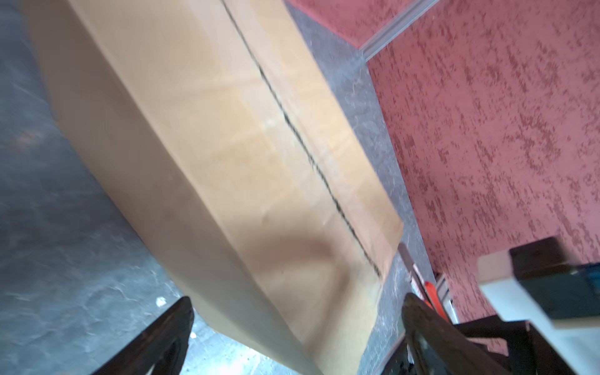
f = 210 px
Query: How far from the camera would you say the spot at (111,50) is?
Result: Around 0.072m.
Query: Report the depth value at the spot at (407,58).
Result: Around 0.667m.
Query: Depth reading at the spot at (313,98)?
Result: Around 0.146m.
